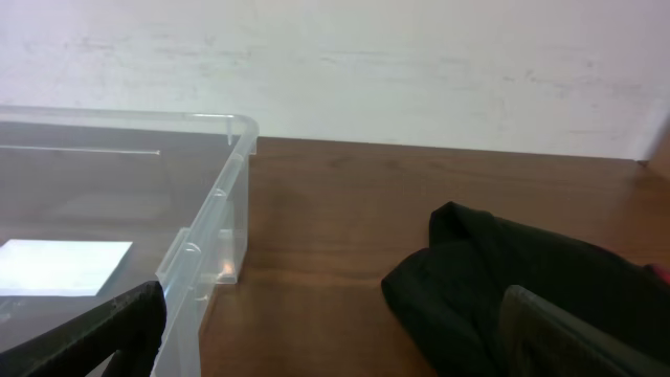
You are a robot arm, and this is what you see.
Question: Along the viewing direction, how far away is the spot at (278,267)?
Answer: 13.5 inches

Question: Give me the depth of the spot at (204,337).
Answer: 10.7 inches

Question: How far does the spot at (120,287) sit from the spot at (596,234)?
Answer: 20.8 inches

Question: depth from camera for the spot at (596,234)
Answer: 16.4 inches

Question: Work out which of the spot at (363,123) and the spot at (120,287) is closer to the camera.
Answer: The spot at (120,287)

